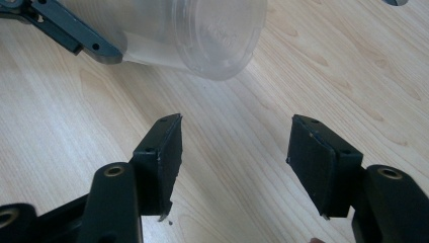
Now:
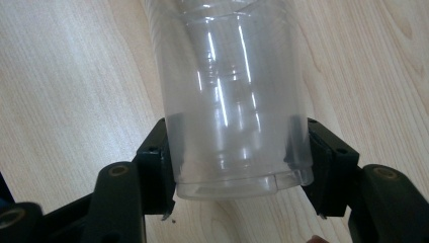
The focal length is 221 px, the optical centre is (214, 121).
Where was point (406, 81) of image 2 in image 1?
[340, 96]
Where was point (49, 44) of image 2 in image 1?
[47, 149]
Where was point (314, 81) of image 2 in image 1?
[266, 117]
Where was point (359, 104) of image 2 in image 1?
hidden
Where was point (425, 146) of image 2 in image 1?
[382, 142]
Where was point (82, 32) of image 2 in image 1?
[73, 133]
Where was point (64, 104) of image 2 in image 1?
[63, 195]
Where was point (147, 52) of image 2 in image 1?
[126, 134]
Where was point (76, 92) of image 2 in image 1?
[72, 182]
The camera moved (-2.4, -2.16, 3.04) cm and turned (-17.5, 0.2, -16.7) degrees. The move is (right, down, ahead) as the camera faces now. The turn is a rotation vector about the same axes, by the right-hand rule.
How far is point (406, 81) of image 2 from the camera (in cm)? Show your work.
In image 1: (340, 96)
Lens distortion: small
Without the rotation = (340, 96) rotated by (17.5, -0.2, 16.7) degrees = (358, 65)
Shift in x = 358 − 406 = -48 px
Pixels from centre = 358 − 214 = 144 px
Depth = (focal length × move right − pixels from centre × move ahead) / shift = (221 × (-2.4) − 144 × 3.04) / (-48) = (-530.4 − 437.76) / (-48) = -968.16 / (-48) = 20.2 cm
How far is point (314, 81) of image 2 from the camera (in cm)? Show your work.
In image 1: (266, 117)
Lens distortion: small
Without the rotation = (266, 117) rotated by (17.5, -0.2, 16.7) degrees = (276, 64)
Shift in x = 276 − 314 = -38 px
Pixels from centre = 276 − 214 = 62 px
Depth = (focal length × move right − pixels from centre × move ahead) / shift = (221 × (-2.4) − 62 × 3.04) / (-38) = (-530.4 − 188.48) / (-38) = -718.88 / (-38) = 18.9 cm
